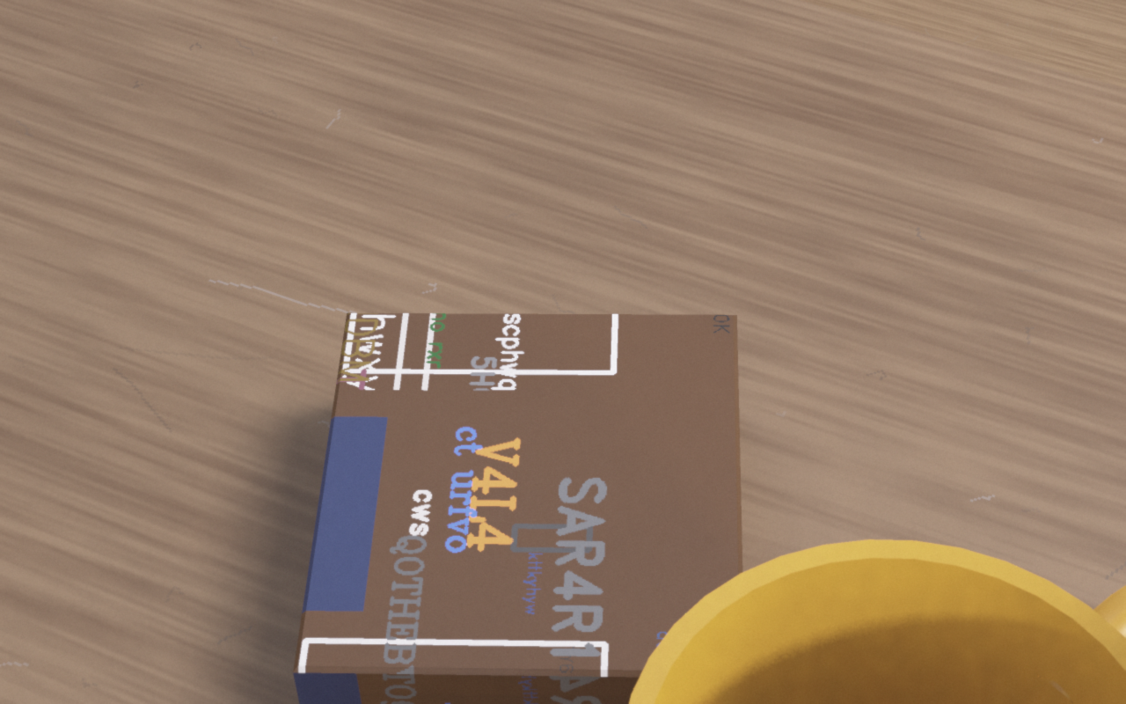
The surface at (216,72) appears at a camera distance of 0.503 m.
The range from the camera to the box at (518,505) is 0.378 m.
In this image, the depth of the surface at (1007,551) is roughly 0.400 m.
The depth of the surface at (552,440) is 0.388 m.
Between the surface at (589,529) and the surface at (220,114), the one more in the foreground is the surface at (589,529).
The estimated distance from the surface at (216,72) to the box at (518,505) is 0.170 m.
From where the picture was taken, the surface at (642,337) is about 0.405 m away.
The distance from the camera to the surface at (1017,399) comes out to 0.425 m.
